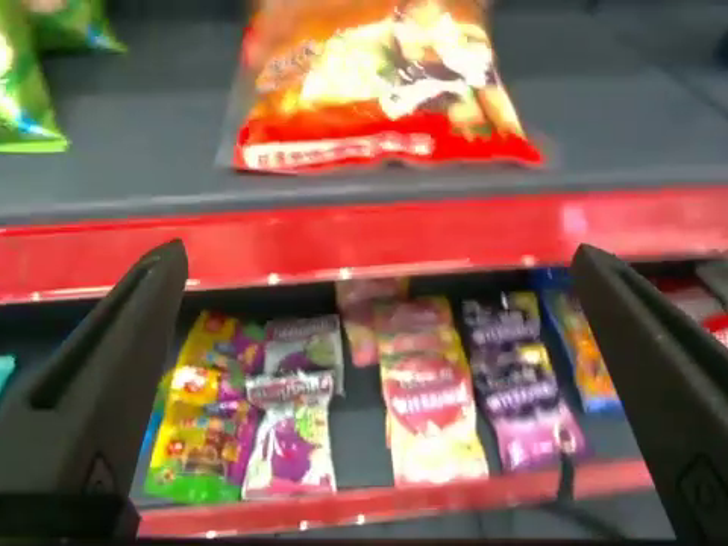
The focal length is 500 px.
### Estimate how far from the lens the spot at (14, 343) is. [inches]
27.2 in

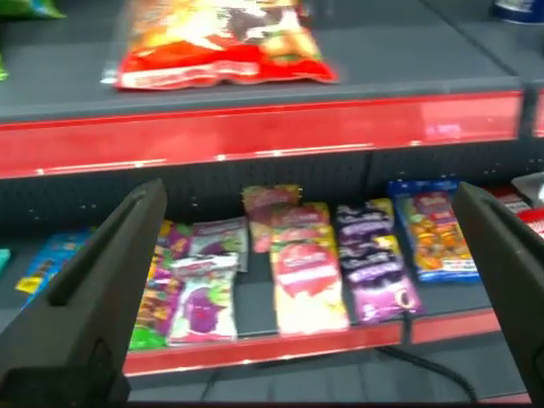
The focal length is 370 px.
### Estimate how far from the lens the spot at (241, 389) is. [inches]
35.2 in

